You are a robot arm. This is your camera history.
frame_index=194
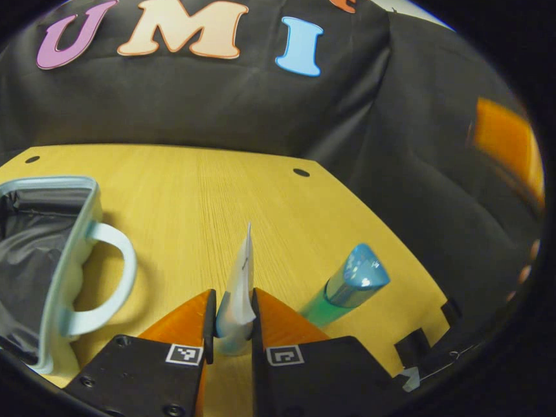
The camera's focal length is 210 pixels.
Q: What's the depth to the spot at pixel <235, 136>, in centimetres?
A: About 59 centimeters.
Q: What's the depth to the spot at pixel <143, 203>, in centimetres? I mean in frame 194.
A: Its depth is about 30 centimeters.
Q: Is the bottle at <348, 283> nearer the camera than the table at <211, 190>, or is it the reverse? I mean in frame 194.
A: The bottle is the nearer one.
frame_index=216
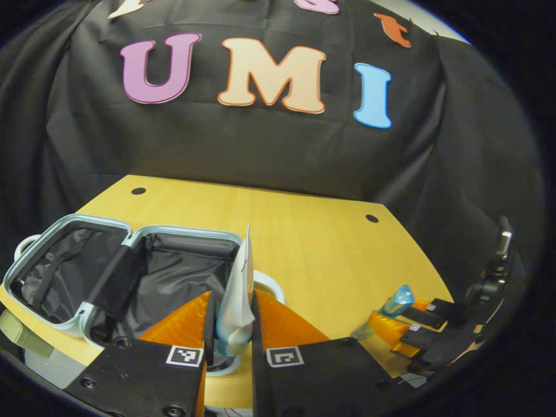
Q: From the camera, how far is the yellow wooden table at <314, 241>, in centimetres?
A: The camera is 54 centimeters from the yellow wooden table at <314, 241>.
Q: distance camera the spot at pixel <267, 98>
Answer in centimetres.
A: It's about 56 centimeters away.
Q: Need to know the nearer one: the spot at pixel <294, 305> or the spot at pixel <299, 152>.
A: Pretty sure it's the spot at pixel <294, 305>.
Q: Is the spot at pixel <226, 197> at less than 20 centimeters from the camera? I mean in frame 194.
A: No
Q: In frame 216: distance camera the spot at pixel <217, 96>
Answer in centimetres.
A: I'd say 54 centimeters.
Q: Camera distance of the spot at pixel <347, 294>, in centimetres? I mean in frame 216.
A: Estimated at 39 centimeters.
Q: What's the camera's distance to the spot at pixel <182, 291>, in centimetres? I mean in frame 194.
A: I'd estimate 20 centimeters.
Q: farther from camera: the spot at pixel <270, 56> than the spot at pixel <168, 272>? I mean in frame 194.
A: Yes
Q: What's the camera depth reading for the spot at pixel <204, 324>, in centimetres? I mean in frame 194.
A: The spot at pixel <204, 324> sits about 9 centimeters away.
